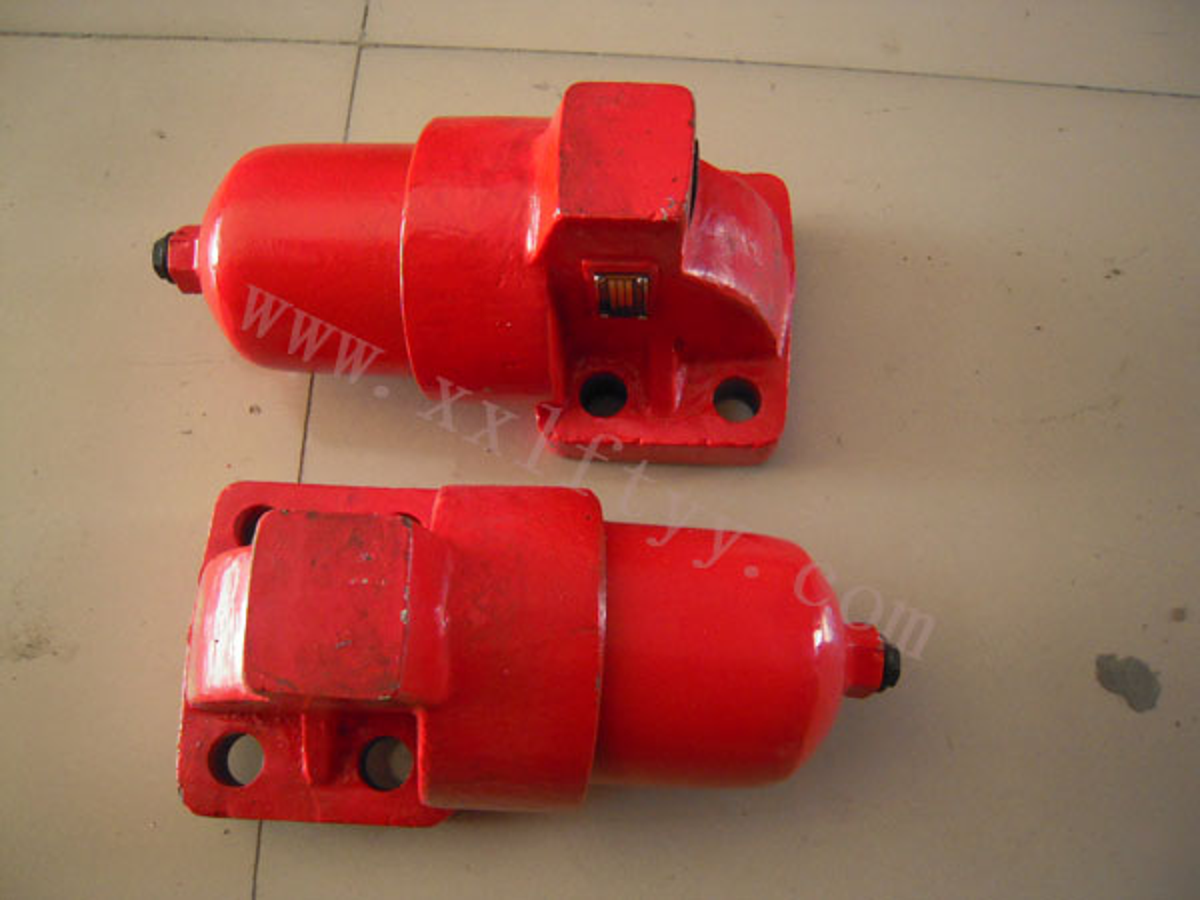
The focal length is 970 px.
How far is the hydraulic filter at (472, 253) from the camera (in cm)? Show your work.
Edges: (153, 249), (794, 280)
Real size ≈ 22.5 cm
Size in pixels = √((794 - 153)² + (280 - 249)²) = 642 px
Distance from the camera = focal length · real size / size in pixels = 970 · 22.5 / 642 = 34.0 cm
